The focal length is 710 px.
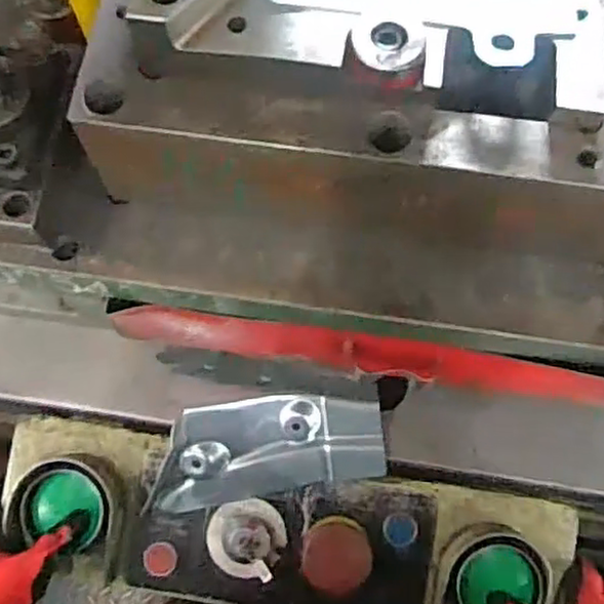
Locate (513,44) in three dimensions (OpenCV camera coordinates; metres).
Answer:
(0.130, -0.158, 0.438)

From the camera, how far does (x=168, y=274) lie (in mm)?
523

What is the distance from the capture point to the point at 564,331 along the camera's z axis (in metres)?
0.50

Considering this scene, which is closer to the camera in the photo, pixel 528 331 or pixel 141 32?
pixel 141 32

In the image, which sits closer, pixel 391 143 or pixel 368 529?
pixel 391 143

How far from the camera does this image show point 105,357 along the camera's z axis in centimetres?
65.2

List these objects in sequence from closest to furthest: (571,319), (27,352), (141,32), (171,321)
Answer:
(141,32), (571,319), (171,321), (27,352)

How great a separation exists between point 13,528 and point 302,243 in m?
0.34

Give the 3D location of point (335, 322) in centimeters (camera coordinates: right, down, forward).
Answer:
(2.5, 1.6, 52.9)

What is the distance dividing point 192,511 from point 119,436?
9.3 cm

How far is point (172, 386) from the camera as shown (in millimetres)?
596

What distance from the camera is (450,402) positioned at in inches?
23.85

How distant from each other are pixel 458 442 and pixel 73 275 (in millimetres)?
346

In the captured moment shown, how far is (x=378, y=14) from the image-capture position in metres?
0.42

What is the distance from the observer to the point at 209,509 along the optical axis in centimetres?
61.0

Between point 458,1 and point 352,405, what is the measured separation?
0.32 meters

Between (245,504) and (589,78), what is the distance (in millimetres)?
422

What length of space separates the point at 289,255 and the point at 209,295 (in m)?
0.07

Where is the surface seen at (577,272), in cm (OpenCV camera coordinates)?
(20.2, -2.2, 51.6)

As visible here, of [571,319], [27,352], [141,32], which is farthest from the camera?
[27,352]

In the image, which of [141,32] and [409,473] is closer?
[141,32]

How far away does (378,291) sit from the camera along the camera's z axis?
51.8 cm

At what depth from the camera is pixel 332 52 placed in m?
0.42
